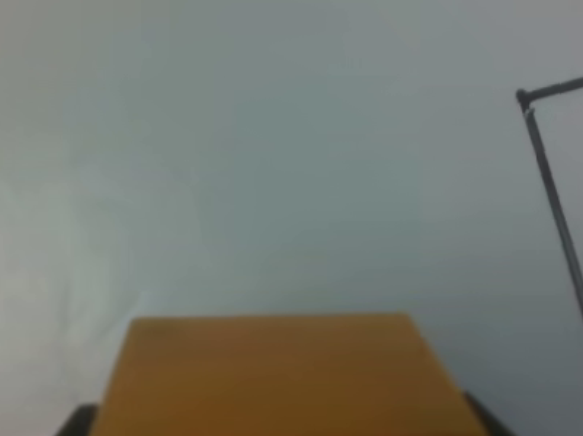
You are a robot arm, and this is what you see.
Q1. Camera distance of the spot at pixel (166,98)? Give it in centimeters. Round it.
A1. I'd estimate 22 centimeters.

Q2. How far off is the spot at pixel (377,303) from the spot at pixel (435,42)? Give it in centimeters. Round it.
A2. Straight line: 7 centimeters.

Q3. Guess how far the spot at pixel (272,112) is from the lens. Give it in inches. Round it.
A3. 9 inches from the camera.

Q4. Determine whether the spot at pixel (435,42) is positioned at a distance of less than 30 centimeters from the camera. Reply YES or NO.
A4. YES

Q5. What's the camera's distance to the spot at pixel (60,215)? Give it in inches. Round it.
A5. I'd estimate 8 inches.

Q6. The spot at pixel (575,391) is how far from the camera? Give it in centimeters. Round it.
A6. The depth is 22 centimeters.

